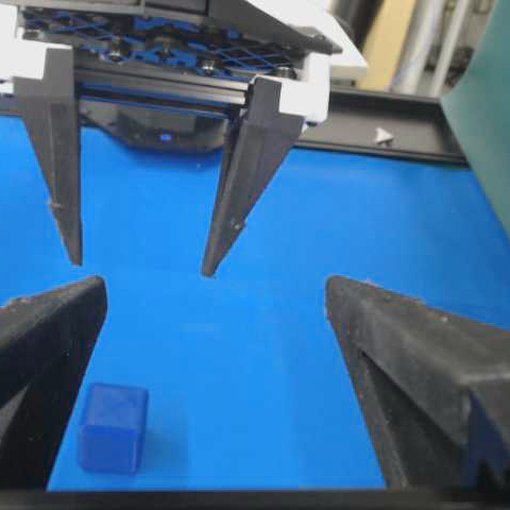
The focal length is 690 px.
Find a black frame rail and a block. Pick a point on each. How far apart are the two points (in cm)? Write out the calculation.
Black frame rail: pixel (421, 145), depth ≈ 85.8 cm
Block: pixel (114, 427), depth ≈ 40.3 cm
Offset across the image ≈ 39.2 cm
Depth offset = 85.8 − 40.3 = 45.5 cm
Total distance = √(offset across the image² + depth offset²) = √(39.2² + 45.5²) = 60.1 cm
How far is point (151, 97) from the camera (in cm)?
27.2
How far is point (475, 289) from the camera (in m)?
0.63
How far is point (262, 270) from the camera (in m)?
0.62
